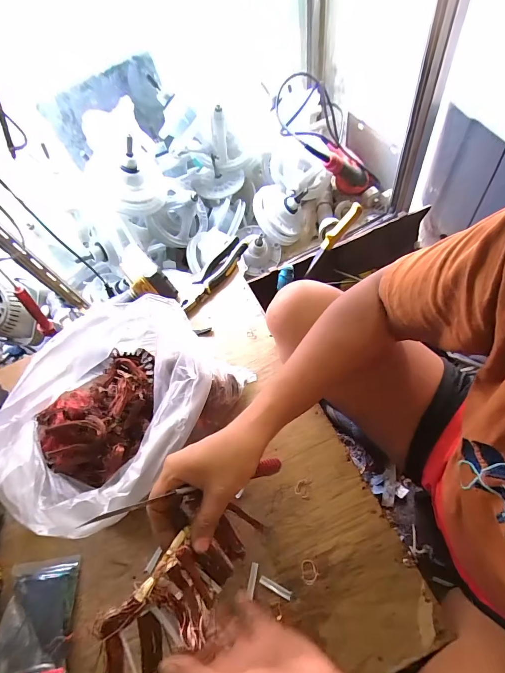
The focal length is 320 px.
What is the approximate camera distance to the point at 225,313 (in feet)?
1.94

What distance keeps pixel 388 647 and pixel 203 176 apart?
943 millimetres

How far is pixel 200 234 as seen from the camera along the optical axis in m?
0.74

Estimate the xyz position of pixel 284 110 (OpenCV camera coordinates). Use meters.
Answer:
(0.076, -0.522, 0.806)

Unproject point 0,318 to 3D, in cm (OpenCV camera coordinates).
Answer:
(-47.9, -2.9, 62.0)

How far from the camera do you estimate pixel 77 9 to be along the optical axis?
2.426 feet

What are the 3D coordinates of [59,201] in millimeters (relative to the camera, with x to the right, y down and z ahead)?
(-385, -263, 672)

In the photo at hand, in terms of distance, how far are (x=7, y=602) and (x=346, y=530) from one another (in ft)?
1.55

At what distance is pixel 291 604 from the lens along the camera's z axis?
0.35 metres

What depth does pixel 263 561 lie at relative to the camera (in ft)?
1.25

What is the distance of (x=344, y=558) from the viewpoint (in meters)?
0.36

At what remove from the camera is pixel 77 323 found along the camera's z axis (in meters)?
0.42

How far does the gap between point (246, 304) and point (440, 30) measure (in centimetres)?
52.7

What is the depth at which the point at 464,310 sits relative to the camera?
10.18 inches

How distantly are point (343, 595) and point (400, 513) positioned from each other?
1.224 feet

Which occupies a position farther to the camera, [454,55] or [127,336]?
[454,55]

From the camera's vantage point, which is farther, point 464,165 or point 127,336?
point 464,165

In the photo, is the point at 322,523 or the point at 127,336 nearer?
the point at 322,523

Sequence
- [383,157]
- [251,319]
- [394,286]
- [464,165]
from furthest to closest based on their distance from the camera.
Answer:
[383,157]
[464,165]
[251,319]
[394,286]

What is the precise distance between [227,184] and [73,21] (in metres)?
0.46

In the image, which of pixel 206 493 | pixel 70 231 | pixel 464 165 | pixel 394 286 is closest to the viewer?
pixel 206 493

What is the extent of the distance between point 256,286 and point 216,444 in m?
0.49

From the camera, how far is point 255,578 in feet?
1.21
